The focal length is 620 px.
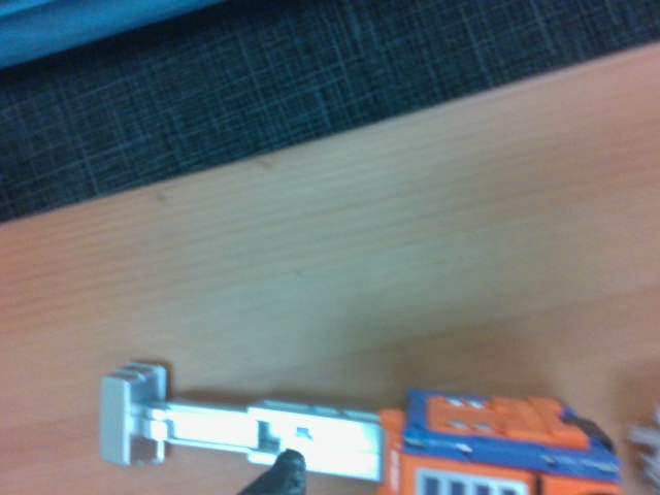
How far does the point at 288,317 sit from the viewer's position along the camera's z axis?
0.177m

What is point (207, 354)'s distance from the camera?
0.589 feet

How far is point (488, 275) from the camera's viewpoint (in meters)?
0.171

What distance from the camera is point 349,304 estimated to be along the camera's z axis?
17.5cm

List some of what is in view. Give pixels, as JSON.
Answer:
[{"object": "car", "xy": [505, 449]}, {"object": "wooden table", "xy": [362, 259]}]

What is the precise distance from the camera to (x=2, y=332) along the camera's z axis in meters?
0.187

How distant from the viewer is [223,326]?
17.9 cm
